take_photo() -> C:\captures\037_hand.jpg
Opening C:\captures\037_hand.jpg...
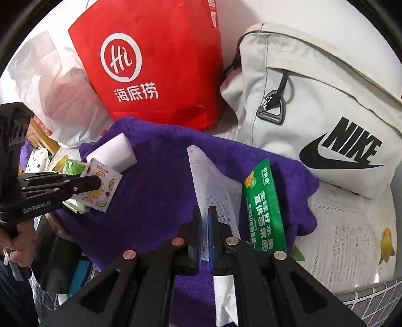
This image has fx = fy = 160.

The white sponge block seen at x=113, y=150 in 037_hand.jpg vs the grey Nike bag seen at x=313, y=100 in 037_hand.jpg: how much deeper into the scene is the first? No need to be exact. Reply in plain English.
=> The white sponge block seen at x=113, y=150 in 037_hand.jpg is 0.09 meters farther back.
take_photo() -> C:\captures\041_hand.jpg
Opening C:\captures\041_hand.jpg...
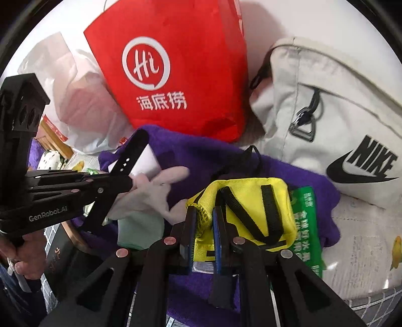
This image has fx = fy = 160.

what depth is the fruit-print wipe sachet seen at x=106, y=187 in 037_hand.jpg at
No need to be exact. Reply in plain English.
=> 0.18 meters, roughly.
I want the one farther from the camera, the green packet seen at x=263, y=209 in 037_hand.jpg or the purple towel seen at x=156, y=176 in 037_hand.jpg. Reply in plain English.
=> The more distant is the purple towel.
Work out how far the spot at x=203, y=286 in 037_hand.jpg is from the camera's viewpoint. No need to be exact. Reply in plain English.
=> I'd estimate 0.13 meters.
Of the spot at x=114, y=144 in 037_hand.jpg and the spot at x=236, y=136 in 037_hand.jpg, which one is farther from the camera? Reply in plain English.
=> The spot at x=236, y=136 in 037_hand.jpg is further away.
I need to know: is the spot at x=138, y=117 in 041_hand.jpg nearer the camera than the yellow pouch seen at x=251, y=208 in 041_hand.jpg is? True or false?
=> False
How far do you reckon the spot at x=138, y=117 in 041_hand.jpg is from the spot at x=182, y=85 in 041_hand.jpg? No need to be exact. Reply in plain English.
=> roughly 0.13 meters
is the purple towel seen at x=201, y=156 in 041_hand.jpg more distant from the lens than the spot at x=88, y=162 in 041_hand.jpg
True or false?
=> False
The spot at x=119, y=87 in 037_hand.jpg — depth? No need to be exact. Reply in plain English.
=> Approximately 0.20 meters.
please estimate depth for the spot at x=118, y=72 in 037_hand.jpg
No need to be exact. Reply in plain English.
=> Depth: 0.17 meters.
